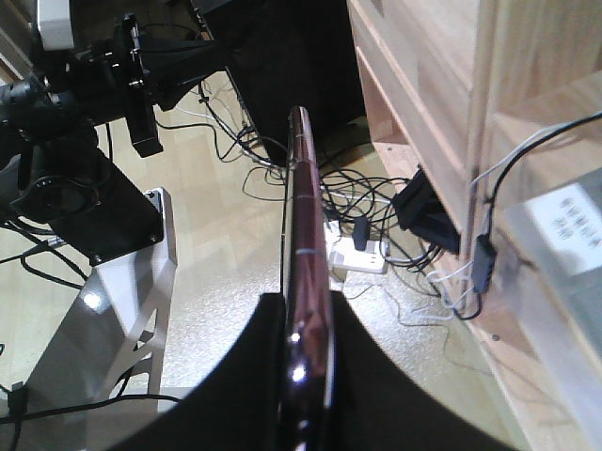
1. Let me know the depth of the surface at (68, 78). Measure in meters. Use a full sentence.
In camera coordinates, the surface at (68, 78) has a depth of 0.375 m.
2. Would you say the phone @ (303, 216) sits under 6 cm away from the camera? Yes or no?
no
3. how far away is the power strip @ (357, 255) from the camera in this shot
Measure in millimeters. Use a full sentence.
The camera sees the power strip @ (357, 255) at a depth of 1289 mm.
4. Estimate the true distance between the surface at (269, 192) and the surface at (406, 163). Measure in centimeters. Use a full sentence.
A straight line from the surface at (269, 192) to the surface at (406, 163) would be 46.6 cm long.
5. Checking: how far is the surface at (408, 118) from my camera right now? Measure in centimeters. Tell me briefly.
The surface at (408, 118) is at a depth of 87.7 cm.
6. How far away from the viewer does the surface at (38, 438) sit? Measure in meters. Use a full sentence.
From where the picture was taken, the surface at (38, 438) is about 0.467 m away.
